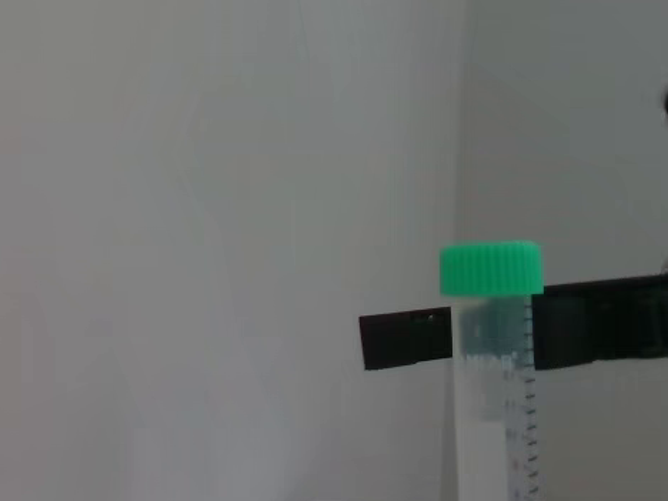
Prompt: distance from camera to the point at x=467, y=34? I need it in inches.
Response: 41 inches

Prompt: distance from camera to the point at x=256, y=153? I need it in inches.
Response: 26 inches

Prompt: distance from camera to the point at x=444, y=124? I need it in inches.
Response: 39 inches

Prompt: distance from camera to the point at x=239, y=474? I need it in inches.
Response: 26 inches

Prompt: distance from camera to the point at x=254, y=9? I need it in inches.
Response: 25 inches

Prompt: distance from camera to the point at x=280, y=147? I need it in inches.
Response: 27 inches

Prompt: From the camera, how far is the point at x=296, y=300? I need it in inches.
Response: 28 inches

